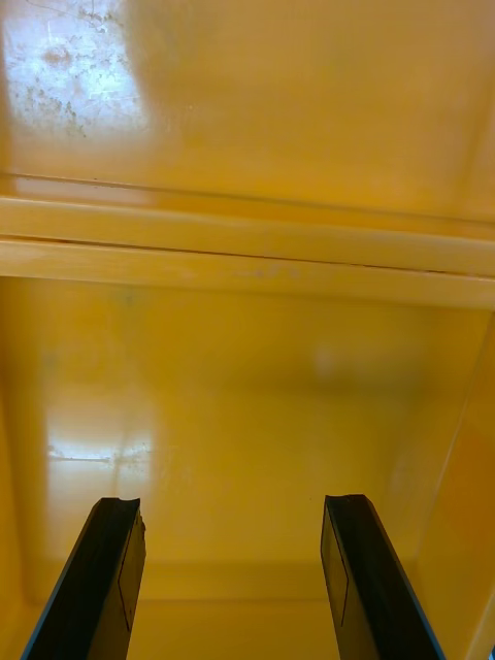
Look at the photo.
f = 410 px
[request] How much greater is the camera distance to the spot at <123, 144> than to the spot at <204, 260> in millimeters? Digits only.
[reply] 41
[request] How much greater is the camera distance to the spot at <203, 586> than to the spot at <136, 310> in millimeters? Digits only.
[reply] 82
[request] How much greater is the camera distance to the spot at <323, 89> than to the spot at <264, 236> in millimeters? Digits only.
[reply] 40
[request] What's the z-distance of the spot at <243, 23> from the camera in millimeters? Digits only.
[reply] 190
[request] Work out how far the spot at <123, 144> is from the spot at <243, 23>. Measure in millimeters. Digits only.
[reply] 82
